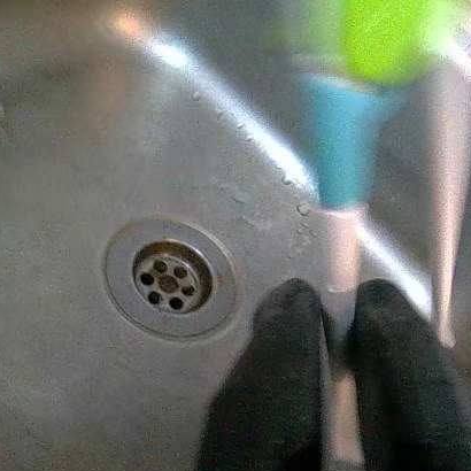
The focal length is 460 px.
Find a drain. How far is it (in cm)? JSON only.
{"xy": [167, 270], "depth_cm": 28.2}
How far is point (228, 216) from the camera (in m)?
0.318
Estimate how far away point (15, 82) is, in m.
0.273
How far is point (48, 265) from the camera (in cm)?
24.3
